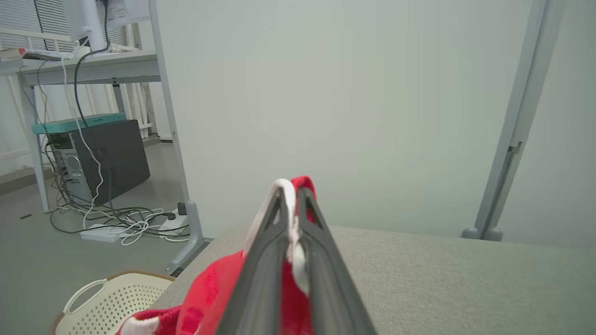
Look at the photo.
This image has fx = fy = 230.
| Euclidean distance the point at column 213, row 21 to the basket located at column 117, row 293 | 0.831 meters |
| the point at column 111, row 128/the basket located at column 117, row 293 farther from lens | The point at column 111, row 128 |
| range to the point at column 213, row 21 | 0.634 meters |
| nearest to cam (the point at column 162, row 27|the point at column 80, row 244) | The point at column 162, row 27 |
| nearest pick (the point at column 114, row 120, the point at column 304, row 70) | The point at column 304, row 70 |
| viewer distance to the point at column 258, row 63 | 0.650 meters |
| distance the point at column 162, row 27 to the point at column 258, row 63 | 0.321 meters |
